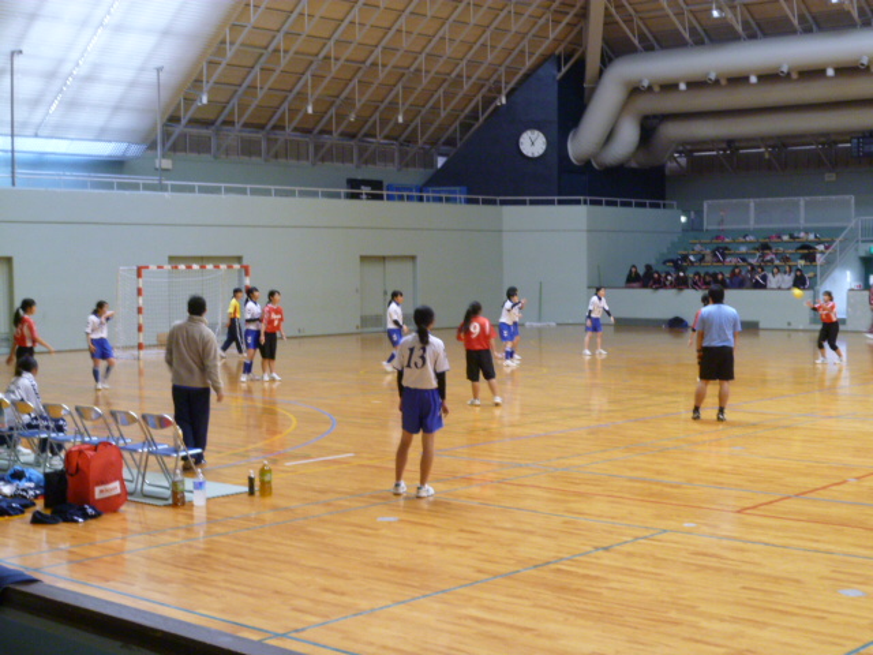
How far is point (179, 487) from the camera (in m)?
12.250
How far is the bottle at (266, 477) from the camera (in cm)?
1278.6
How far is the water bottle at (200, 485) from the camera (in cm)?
1244.0
